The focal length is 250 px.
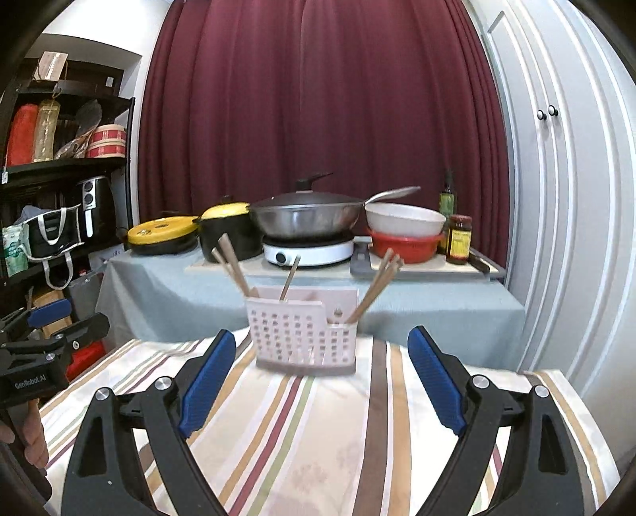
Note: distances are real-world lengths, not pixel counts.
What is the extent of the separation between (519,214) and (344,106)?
0.825 metres

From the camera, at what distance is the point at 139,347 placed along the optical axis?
1.465 feet

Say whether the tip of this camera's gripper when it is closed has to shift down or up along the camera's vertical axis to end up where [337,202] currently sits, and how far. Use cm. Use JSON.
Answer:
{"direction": "up", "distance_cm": 19.1}

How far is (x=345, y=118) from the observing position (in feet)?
2.786

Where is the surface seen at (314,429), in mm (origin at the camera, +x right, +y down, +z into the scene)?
(-10, 232, 290)

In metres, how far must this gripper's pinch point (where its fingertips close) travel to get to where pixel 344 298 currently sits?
0.281

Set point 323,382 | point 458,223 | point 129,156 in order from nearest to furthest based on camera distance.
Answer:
point 323,382, point 458,223, point 129,156

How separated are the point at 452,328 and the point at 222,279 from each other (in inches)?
23.30

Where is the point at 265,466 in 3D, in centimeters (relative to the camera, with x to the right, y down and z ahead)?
(-7.1, 25.3, 22.5)

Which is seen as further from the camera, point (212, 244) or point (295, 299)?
point (212, 244)

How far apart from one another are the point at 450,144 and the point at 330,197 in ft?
2.076

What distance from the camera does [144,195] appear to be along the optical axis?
1.026m

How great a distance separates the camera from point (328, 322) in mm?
392

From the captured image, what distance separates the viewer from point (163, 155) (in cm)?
100.2

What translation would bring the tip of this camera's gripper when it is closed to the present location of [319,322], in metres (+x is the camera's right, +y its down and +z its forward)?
(-0.004, 0.051, 0.244)

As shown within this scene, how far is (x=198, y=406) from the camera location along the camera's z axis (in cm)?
7.1

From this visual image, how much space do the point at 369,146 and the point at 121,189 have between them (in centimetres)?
123.5

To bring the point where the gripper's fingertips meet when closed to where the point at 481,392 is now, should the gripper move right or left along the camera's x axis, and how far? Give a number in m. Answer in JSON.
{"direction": "right", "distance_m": 0.055}

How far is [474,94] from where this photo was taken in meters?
0.585

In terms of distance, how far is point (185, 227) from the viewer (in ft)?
2.537

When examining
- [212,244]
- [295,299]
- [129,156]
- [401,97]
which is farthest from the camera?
[129,156]

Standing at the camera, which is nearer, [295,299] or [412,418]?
[412,418]

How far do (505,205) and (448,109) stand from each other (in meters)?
0.450

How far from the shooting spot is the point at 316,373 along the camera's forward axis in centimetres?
40.0

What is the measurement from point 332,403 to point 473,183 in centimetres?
82.1

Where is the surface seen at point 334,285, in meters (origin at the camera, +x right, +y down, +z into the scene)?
(0.030, 0.043, 0.567)

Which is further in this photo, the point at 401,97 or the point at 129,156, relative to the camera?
the point at 129,156
